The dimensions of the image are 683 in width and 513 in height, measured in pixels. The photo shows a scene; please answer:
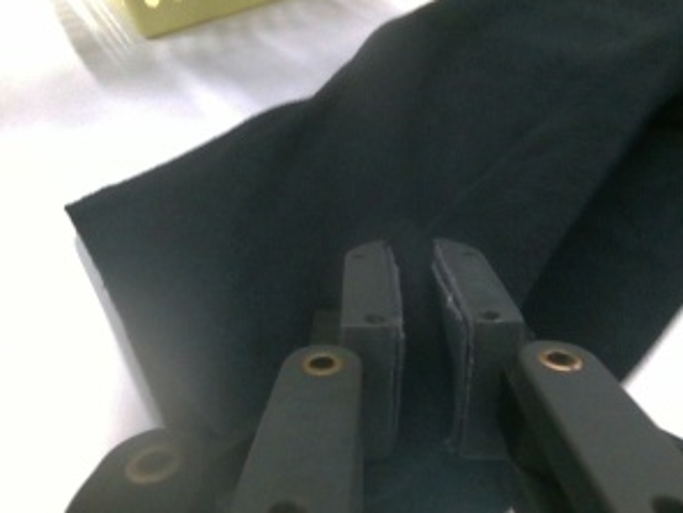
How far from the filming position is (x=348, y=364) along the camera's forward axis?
7.0cm

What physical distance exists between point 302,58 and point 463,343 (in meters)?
0.238

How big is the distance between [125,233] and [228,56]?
154 mm

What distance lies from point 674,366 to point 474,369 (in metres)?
0.103

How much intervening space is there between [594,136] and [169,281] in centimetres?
15.2

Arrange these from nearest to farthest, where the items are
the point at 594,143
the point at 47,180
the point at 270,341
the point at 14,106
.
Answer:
1. the point at 270,341
2. the point at 594,143
3. the point at 47,180
4. the point at 14,106

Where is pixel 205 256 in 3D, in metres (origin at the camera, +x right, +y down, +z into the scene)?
(-0.044, 0.000, 0.166)

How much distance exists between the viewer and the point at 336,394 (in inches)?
2.53

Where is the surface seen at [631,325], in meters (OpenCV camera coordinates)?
(0.087, 0.021, 0.146)

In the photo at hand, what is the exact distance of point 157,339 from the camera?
0.480ft

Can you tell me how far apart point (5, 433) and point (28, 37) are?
0.273 m

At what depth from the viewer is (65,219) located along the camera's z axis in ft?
0.682

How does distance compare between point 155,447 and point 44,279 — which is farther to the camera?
point 44,279

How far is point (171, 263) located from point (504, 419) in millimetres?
124

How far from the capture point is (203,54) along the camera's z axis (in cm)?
28.9

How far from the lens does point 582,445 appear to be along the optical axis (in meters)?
0.053

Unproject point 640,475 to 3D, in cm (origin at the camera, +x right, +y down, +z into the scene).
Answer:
(3.0, 2.2, 4.8)

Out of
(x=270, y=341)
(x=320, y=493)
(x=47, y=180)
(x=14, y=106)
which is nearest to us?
(x=320, y=493)

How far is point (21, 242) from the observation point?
201mm

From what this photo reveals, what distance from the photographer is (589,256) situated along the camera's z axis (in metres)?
0.164

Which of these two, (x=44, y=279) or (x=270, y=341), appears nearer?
(x=270, y=341)

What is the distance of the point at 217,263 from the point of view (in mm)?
164

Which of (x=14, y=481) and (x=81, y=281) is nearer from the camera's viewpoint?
(x=14, y=481)
